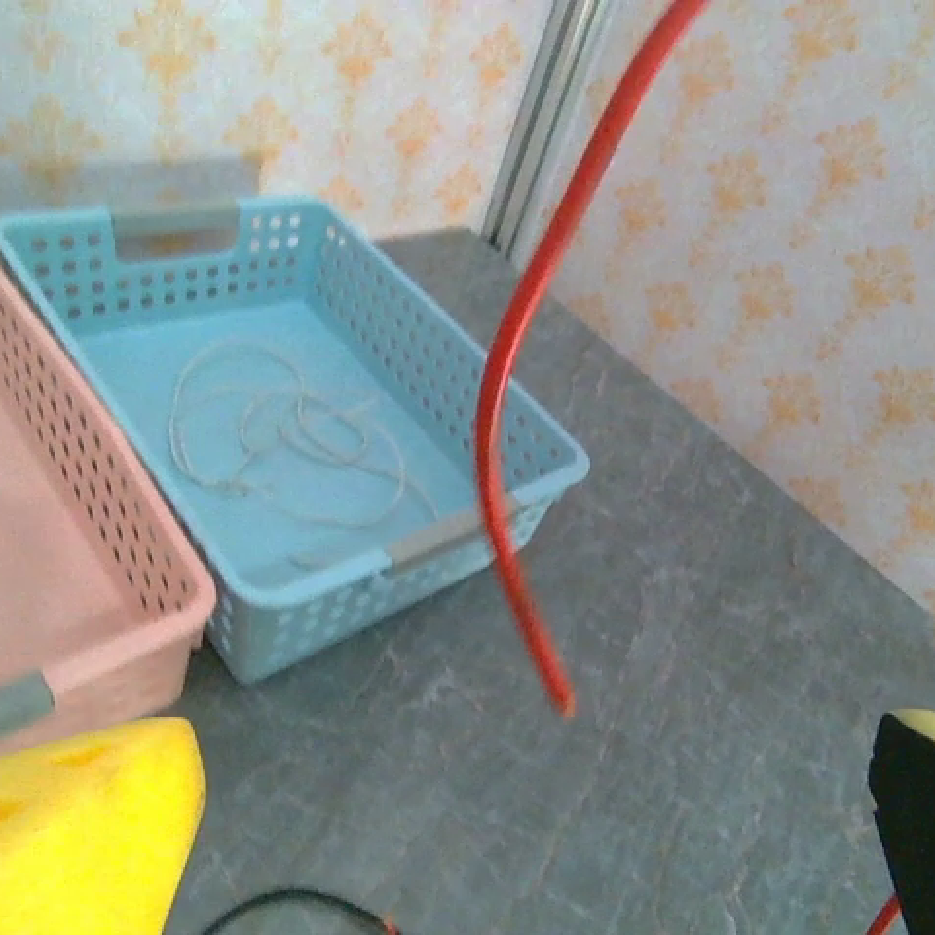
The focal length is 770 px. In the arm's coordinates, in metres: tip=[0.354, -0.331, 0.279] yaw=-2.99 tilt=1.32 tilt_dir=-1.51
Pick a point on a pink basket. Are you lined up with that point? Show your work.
Pink basket: at (53, 565)
Where the gripper would land if lowered vertically: below the picture
Error right in the picture ≈ -0.154 m
Error up in the picture ≈ 0.195 m
Picture right, in the arm's axes = (cos(yaw), sin(yaw)) = (cos(-2.99), sin(-2.99)) = (-0.989, -0.151)
Picture up, in the arm's axes = (-sin(yaw), cos(yaw)) = (0.151, -0.989)
Move = error right × picture right + error up × picture up = -0.154 × (-0.989, -0.151) + 0.195 × (0.151, -0.989) = (0.182, -0.170) m
New position = tip + move = (0.354, -0.331) + (0.182, -0.170) = (0.536, -0.501) m
Length of the move = √(0.182² + (-0.170)²) = 0.249 m
Lined up (within 0.02 m)? 0.249 ≥ 0.02, so no
